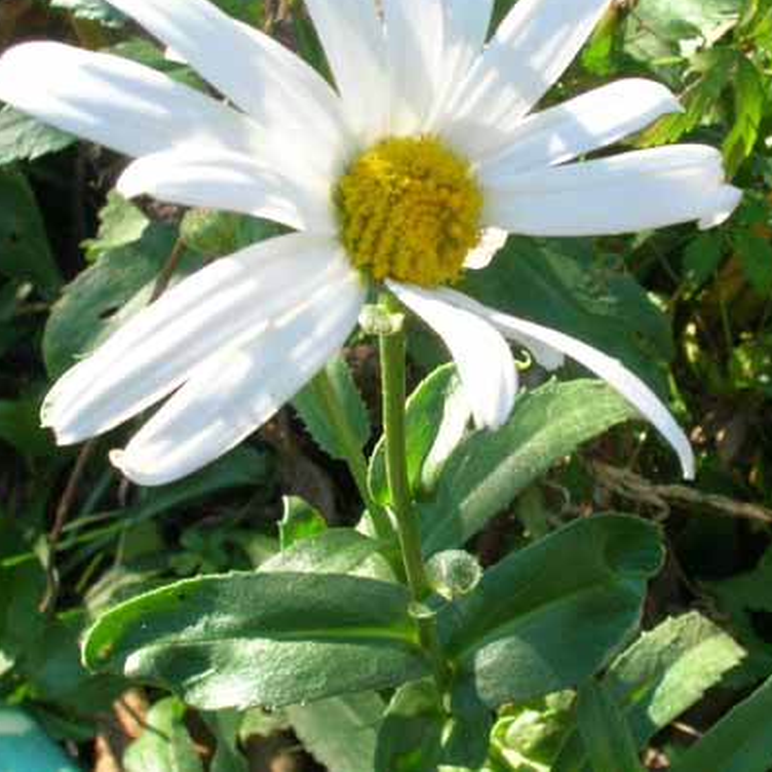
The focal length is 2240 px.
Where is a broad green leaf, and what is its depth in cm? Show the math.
Position in the image: (260, 638)
Edge pixels: (84, 642), (412, 634)
Apparent size = sqrt((412 - 84)^2 + (642 - 634)^2) = 328 px
Physical size ≈ 4.9 cm
Depth = focal length * physical size / apparent size = 2240 * 4.9 / 328 = 33.5 cm
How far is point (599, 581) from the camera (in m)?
0.357
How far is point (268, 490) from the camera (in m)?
0.487
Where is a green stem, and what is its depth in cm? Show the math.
Position in the image: (400, 472)
Edge pixels: (385, 293), (439, 683)
Apparent size = sqrt((439 - 385)^2 + (683 - 293)^2) = 394 px
Physical size ≈ 5.5 cm
Depth = focal length * physical size / apparent size = 2240 * 5.5 / 394 = 31.3 cm
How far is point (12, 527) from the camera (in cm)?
48.0
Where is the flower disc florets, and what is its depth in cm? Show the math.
Position in the image: (408, 211)
Edge pixels: (385, 139), (433, 285)
Apparent size = sqrt((433 - 385)^2 + (285 - 139)^2) = 154 px
Physical size ≈ 2.1 cm
Depth = focal length * physical size / apparent size = 2240 * 2.1 / 154 = 30.5 cm
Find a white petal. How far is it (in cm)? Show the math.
Position in the image: (188, 332)
Edge pixels: (43, 422), (336, 242)
Apparent size = sqrt((336 - 43)^2 + (422 - 242)^2) = 344 px
Physical size ≈ 4.2 cm
Depth = focal length * physical size / apparent size = 2240 * 4.2 / 344 = 27.3 cm
